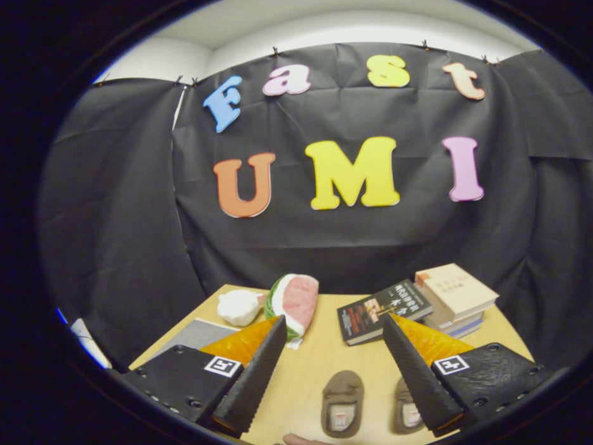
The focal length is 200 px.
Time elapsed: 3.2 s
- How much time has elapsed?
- 3.2 seconds have elapsed.
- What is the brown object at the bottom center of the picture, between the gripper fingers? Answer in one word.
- Shoe
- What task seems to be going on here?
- The gripper seems to be about to handle the items on the table, possibly the shoes.
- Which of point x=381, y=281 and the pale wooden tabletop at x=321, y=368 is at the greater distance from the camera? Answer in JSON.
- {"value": "point x=381, y=281"}
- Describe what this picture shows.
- A wide-angle view shows two black and orange gripper fingers over a light wooden table with books, a pair of small brown shoes and a watermelon-patterned item, in front of a black curtain with colorful letters.
